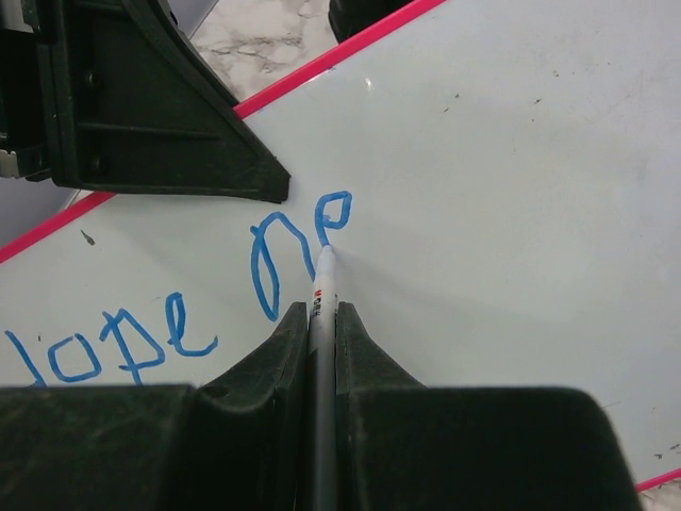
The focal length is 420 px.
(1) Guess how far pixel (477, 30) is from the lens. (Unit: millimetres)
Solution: 167 mm, roughly.
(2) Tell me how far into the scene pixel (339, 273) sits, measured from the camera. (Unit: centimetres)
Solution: Roughly 19.4 cm.
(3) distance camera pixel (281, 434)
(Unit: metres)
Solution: Pixel (281, 434) sits about 0.049 m away.
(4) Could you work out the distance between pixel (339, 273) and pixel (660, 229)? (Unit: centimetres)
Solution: I get 15.1 cm.
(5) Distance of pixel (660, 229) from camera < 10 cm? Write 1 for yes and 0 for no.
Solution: 0
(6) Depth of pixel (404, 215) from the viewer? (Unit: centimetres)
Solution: Somewhere near 18.9 cm.
